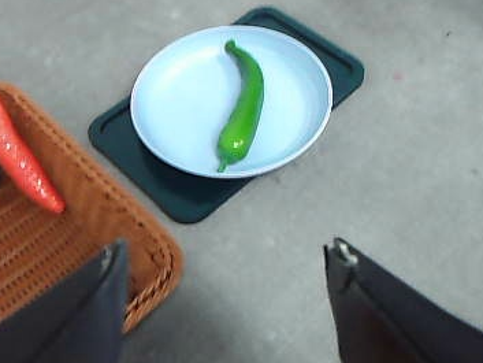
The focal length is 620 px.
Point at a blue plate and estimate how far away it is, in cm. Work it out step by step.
Pixel: (186, 89)
Edge pixels: (132, 102), (331, 102)
Span in the image = 331 − 132 = 199 px
Real span ≈ 20.3 cm
Distance = focal length × real span ÷ span in the image = 620 × 20.3 ÷ 199 = 63.2 cm
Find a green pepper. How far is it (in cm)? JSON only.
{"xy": [238, 133], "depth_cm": 59.8}
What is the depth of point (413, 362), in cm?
8.6
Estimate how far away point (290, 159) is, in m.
0.573
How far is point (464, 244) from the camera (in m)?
0.538
